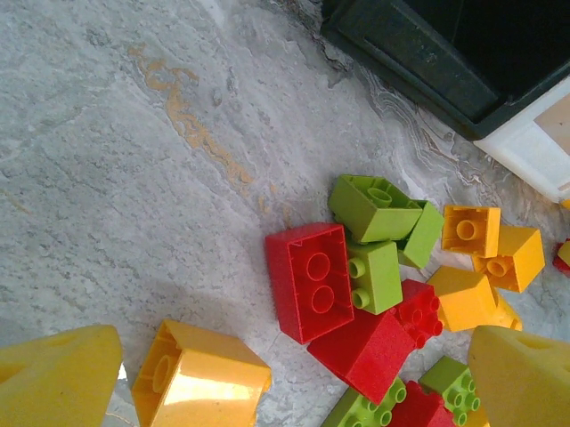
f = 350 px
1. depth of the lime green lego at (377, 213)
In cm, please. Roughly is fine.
16 cm
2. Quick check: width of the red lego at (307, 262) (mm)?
36 mm
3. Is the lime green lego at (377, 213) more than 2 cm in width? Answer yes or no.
yes
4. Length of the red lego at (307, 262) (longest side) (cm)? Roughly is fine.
5 cm
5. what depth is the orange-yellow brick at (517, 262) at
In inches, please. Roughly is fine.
9 in
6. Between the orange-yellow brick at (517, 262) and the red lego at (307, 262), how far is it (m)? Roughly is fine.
0.17 m
